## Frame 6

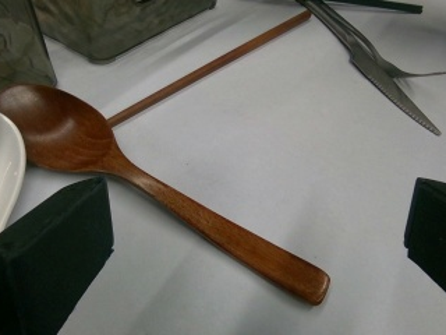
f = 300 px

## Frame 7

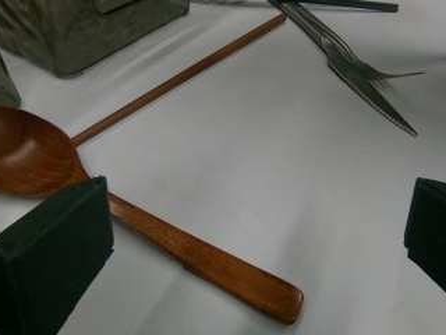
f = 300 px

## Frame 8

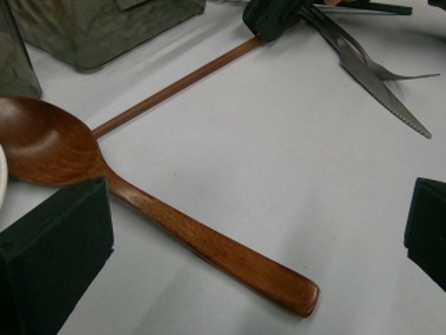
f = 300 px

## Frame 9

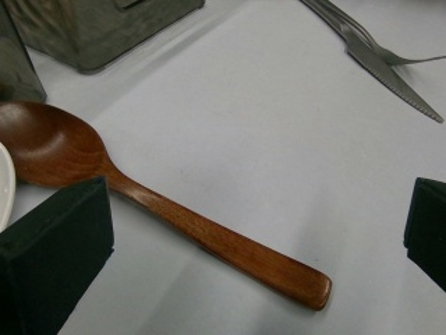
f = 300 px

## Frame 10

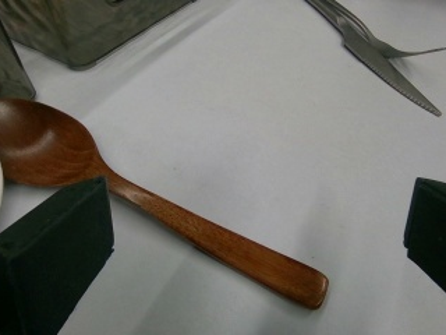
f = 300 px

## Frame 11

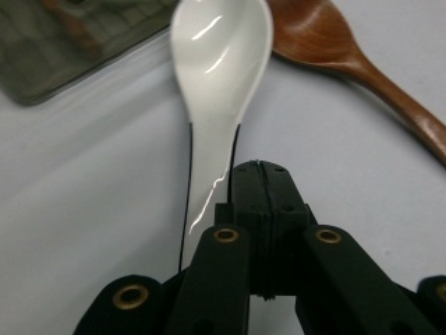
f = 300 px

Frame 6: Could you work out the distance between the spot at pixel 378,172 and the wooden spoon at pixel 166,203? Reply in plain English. Measured point to point, the spot at pixel 378,172 and the wooden spoon at pixel 166,203 are 12.8 cm apart.
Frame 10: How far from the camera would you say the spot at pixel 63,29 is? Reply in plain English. Along the camera's viewing axis, the spot at pixel 63,29 is 18.1 cm out.
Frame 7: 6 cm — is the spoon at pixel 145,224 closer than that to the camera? No
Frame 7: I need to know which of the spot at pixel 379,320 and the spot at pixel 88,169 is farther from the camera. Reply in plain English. Of the spot at pixel 379,320 and the spot at pixel 88,169, the one sitting further away is the spot at pixel 88,169.
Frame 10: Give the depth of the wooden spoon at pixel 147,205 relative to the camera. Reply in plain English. From where the picture was taken, the wooden spoon at pixel 147,205 is about 13.6 cm away.
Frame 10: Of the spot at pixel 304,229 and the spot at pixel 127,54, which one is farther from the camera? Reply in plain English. Of the spot at pixel 127,54 and the spot at pixel 304,229, the more distant from the viewpoint is the spot at pixel 127,54.
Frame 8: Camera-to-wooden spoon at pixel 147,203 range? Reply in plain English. The wooden spoon at pixel 147,203 appears at a camera distance of 14.0 cm.
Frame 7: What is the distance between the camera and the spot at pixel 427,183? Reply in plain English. Seen from the camera, the spot at pixel 427,183 lies at a depth of 7.6 cm.
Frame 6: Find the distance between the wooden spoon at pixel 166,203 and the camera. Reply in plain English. The distance between the camera and the wooden spoon at pixel 166,203 comes out to 14.0 cm.
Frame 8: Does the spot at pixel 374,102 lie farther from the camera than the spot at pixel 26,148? Yes
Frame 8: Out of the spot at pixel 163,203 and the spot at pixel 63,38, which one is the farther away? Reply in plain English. For the spot at pixel 163,203 versus the spot at pixel 63,38, the deeper object is the spot at pixel 63,38.
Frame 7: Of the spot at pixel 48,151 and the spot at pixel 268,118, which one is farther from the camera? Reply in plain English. As for the spot at pixel 268,118 and the spot at pixel 48,151, the farther away is the spot at pixel 268,118.
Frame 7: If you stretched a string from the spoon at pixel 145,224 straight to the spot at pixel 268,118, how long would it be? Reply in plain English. Between the spoon at pixel 145,224 and the spot at pixel 268,118, the distance is 11.1 cm.
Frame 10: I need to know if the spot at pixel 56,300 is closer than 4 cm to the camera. No
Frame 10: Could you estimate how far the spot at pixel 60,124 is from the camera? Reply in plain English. Measured from the camera, the spot at pixel 60,124 is 15.5 cm away.
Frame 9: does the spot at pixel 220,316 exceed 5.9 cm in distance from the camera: Yes
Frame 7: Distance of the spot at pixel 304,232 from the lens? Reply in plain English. The z-distance from the camera to the spot at pixel 304,232 is 15.1 cm.
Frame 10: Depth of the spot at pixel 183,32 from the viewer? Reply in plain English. Looking through the camera, the spot at pixel 183,32 is about 24.3 cm away.
